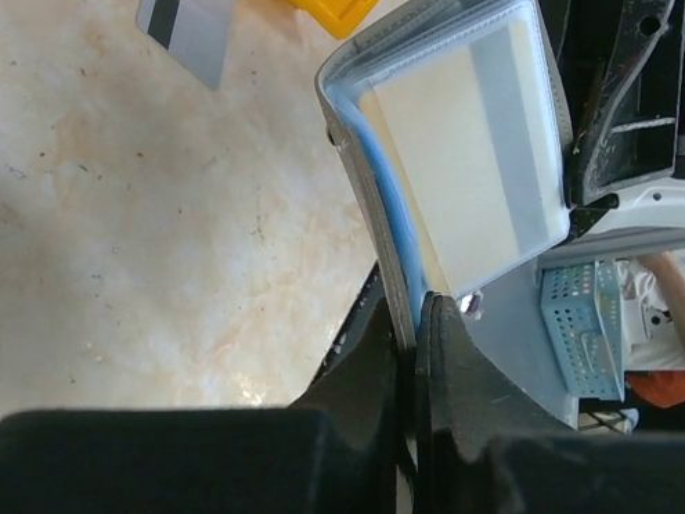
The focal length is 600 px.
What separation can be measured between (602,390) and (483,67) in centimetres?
84.7

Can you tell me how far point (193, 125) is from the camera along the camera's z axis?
30.2 cm

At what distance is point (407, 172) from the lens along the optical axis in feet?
0.579

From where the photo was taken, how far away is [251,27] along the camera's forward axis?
0.354 m

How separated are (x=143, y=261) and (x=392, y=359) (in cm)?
18.6

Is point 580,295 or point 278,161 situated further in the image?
point 580,295

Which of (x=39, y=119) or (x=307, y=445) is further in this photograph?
(x=39, y=119)

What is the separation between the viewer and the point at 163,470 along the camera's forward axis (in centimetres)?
3.4

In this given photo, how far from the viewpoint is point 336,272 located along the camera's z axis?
39.8 cm

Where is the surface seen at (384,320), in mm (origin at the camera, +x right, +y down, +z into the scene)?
(9, 13, 125)

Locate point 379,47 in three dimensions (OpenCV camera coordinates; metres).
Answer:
(0.010, -0.055, 0.156)

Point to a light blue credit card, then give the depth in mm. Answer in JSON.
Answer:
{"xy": [388, 198], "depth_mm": 116}

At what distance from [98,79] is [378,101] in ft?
0.492

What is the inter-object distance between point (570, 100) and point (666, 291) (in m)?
1.263

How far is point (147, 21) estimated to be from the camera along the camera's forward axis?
0.284 m

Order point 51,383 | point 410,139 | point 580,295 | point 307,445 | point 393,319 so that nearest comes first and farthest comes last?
1. point 307,445
2. point 393,319
3. point 410,139
4. point 51,383
5. point 580,295

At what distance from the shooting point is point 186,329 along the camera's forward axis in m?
0.280

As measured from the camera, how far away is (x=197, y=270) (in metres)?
0.291
